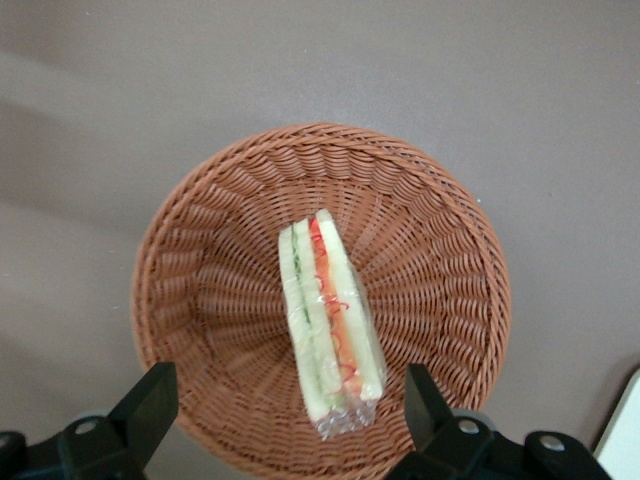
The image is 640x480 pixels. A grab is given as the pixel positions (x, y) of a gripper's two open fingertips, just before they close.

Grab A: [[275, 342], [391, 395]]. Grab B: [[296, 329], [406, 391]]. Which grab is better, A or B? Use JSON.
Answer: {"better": "A", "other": "slips"}

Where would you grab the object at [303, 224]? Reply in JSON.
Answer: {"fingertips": [[281, 363], [384, 323]]}

